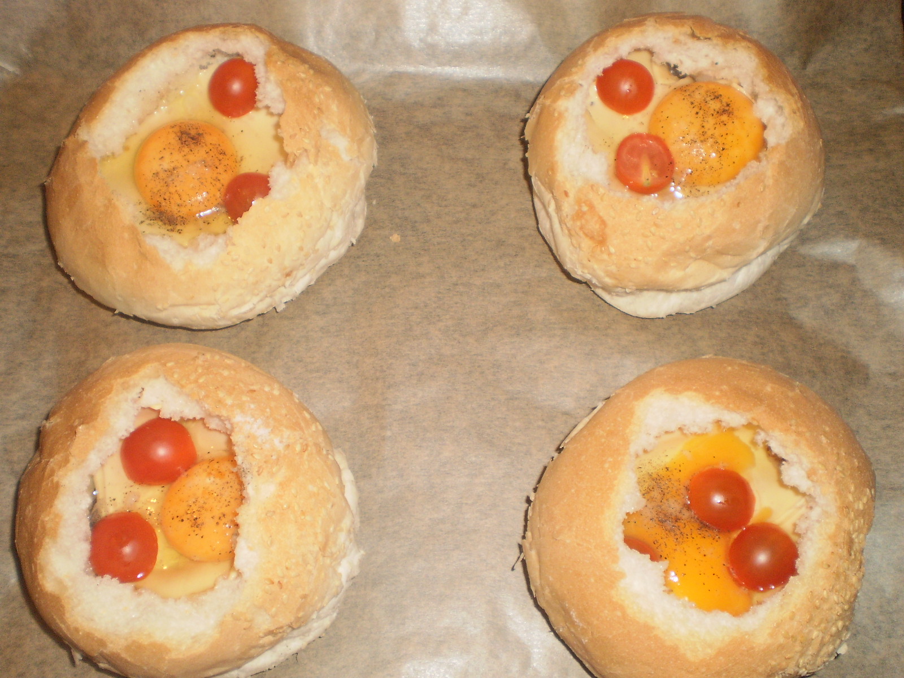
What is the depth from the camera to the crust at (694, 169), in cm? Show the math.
Opposite edges: (662, 13), (662, 317)
Physical size across the view ≈ 11.5 cm
Size in pixels = 317 − 13 = 304 px
Focal length ≈ 940 px
Depth = focal length × physical size ÷ size in pixels = 940 × 11.5 ÷ 304 = 35.6 cm
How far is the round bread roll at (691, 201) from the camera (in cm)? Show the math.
Opposite edges: (664, 13), (664, 317)
Physical size across the view ≈ 11.5 cm
Size in pixels = 317 − 13 = 304 px
Depth = focal length × physical size ÷ size in pixels = 940 × 11.5 ÷ 304 = 35.6 cm
